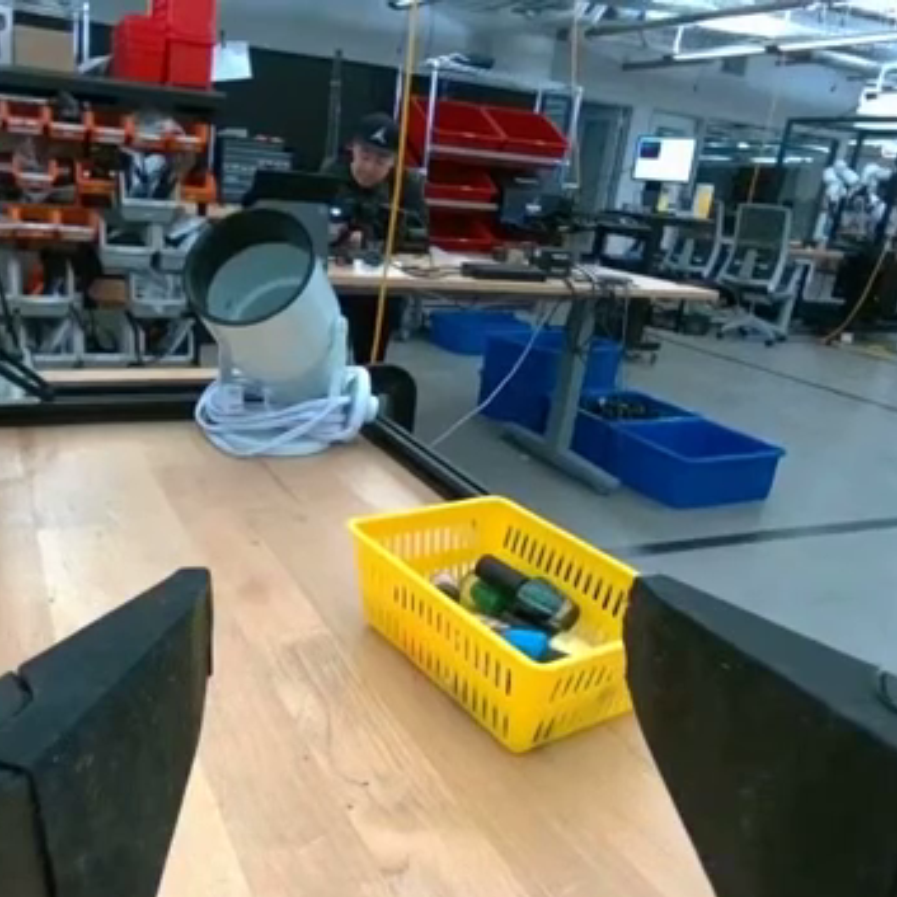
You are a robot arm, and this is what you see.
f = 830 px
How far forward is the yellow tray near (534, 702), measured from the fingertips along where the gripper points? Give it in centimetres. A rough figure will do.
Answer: Approximately 19 centimetres
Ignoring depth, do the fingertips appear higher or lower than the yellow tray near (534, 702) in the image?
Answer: Higher
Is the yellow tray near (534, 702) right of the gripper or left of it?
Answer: Right
